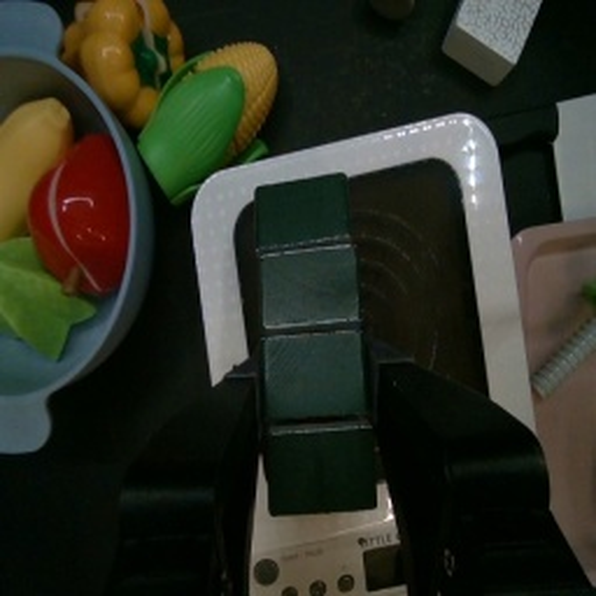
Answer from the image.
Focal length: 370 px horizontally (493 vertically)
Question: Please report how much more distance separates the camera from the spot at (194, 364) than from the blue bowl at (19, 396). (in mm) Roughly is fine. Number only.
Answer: 42

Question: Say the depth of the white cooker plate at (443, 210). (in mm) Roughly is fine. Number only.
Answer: 167

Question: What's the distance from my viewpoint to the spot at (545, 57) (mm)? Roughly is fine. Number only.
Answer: 193

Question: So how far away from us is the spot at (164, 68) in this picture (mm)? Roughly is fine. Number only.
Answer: 187

